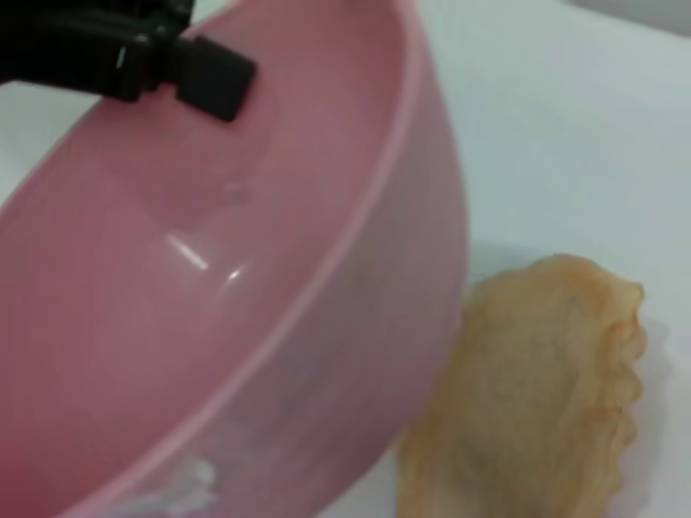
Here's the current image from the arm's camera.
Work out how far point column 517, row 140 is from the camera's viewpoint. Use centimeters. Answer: That's 31.1 centimeters.
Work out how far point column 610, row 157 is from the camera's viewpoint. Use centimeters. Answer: That's 29.1 centimeters.
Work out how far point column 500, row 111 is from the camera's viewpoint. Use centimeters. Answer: That's 32.8 centimeters.
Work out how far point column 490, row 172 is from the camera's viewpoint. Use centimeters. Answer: That's 30.2 centimeters.
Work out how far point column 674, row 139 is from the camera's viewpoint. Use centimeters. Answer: That's 28.8 centimeters.
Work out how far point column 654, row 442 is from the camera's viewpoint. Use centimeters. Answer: That's 21.2 centimeters.
